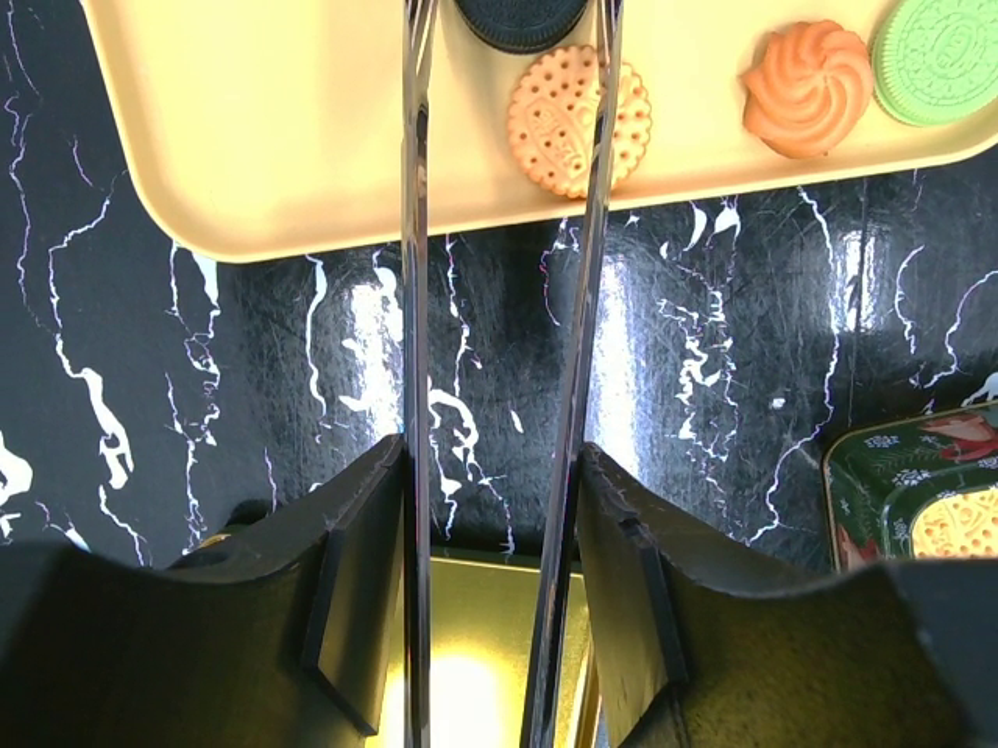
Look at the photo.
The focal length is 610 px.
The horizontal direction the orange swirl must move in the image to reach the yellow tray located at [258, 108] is left.
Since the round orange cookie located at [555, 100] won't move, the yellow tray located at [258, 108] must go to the right in the image to meet it.
